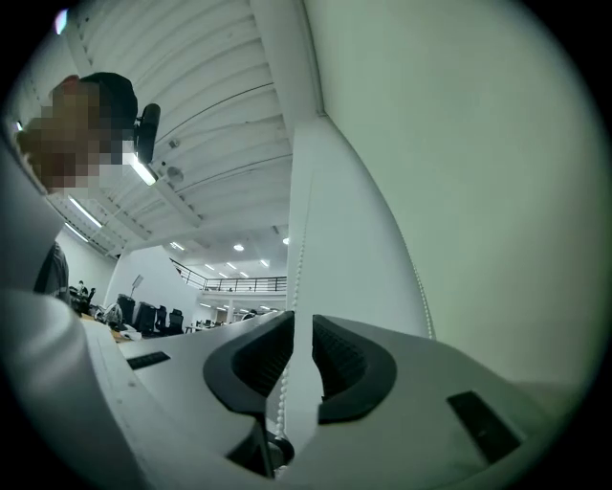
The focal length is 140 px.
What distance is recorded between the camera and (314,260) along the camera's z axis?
26.3 cm

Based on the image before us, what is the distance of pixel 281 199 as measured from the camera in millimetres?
1883

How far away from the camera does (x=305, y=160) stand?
468 millimetres

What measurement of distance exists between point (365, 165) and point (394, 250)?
0.23 metres

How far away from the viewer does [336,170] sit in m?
0.40

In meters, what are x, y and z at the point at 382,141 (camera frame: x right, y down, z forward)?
(0.142, -0.179, 0.203)

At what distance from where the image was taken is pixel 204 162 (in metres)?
1.31

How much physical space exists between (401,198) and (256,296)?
183.15 inches

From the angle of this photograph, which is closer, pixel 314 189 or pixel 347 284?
pixel 347 284

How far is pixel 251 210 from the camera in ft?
6.54

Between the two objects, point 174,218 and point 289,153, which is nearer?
point 289,153

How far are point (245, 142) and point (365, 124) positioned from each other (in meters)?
1.39

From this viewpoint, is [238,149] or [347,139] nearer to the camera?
[347,139]

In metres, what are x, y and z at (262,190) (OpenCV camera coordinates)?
(-0.506, -0.663, 1.743)

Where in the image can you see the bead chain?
(284, 388)

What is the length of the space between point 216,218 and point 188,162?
94.9 cm

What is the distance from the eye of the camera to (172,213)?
1.94 meters

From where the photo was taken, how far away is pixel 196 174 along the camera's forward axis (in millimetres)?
1433
